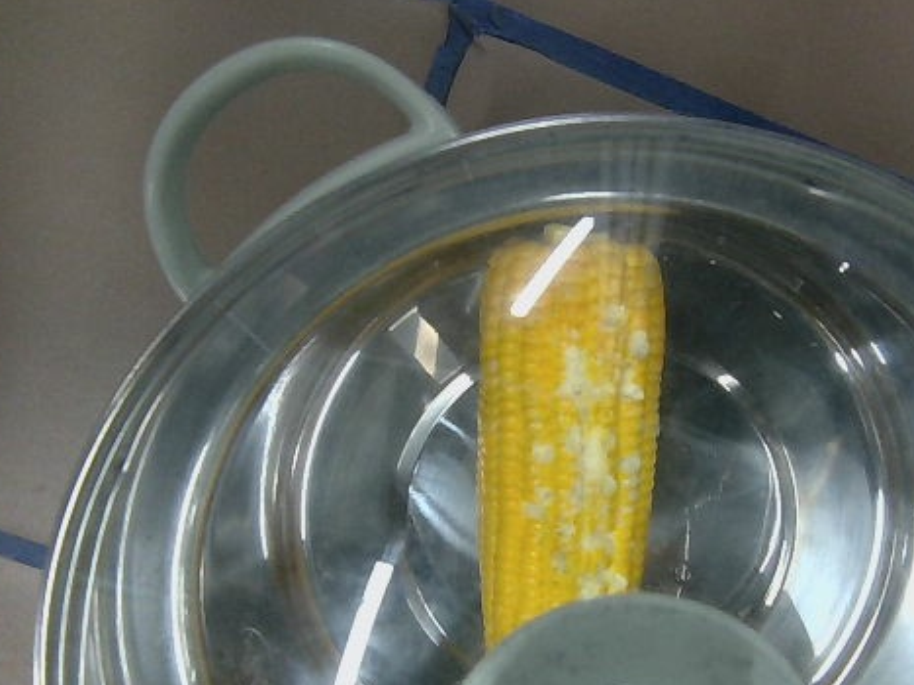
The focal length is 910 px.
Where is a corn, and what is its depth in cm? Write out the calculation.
Pixel: (572, 316)
Edges: (480, 431), (656, 431)
Apparent size = 656 - 480 = 176 px
Physical size: about 4.7 cm
Distance = focal length * physical size / apparent size = 910 * 4.7 / 176 = 24.3 cm
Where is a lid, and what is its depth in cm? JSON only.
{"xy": [911, 482], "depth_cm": 26.7}
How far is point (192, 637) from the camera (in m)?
0.22
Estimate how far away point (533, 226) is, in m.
0.21
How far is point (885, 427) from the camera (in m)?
0.27
